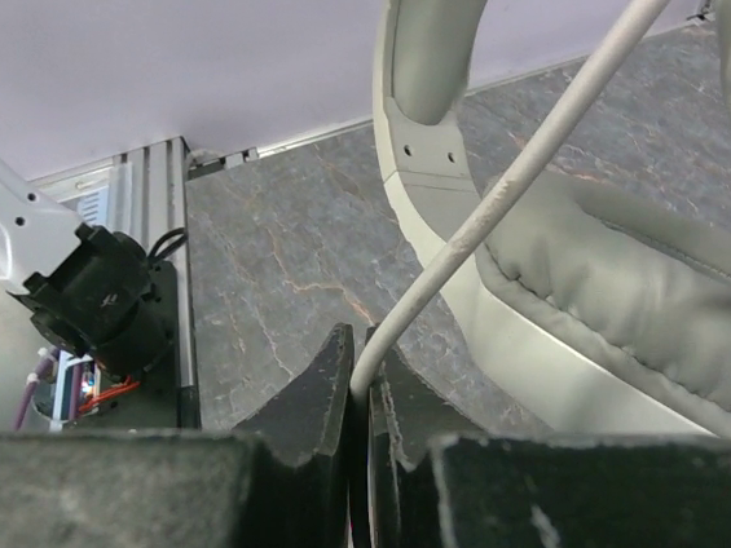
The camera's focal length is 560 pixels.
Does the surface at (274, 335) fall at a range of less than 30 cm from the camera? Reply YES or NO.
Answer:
NO
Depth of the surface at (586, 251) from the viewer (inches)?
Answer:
4.5 in
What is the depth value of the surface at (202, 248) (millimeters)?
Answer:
585 mm
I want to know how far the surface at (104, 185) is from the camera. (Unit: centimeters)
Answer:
67.5 cm
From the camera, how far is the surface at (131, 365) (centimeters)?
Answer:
47.1 cm
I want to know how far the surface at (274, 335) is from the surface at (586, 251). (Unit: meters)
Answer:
0.412 m
